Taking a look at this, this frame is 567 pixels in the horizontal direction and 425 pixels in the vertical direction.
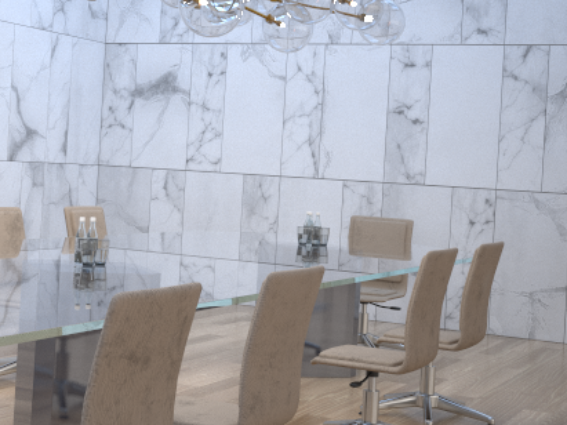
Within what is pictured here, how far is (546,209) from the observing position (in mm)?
10722

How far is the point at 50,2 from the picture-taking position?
447 inches

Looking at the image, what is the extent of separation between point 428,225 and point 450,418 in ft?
13.9

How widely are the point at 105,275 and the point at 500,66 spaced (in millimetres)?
6449

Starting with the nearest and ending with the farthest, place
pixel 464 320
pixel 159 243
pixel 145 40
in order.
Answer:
1. pixel 464 320
2. pixel 159 243
3. pixel 145 40

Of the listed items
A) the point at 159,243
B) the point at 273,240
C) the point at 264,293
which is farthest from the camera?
the point at 273,240

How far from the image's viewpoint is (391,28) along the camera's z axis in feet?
23.8

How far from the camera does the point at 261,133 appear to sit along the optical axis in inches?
461

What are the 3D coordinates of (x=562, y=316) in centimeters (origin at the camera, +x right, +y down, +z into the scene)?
(231, 86, 1070)

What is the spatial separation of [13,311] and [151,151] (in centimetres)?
844

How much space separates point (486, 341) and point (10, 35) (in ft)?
16.1

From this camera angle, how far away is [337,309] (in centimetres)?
805

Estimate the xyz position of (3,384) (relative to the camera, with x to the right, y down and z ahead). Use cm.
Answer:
(-160, 99, 693)

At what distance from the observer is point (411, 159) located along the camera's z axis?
11.2 metres

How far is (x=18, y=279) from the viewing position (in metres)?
4.74

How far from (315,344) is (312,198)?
365 centimetres

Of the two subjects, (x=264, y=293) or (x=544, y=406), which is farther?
(x=544, y=406)

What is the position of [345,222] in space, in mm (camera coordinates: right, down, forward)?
(557, 91, 11400)

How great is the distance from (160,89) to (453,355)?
4.27 m

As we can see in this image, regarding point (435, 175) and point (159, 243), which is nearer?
point (159, 243)

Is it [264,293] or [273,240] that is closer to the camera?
[264,293]

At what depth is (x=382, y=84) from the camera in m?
11.2

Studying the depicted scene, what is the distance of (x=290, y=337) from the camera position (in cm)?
427
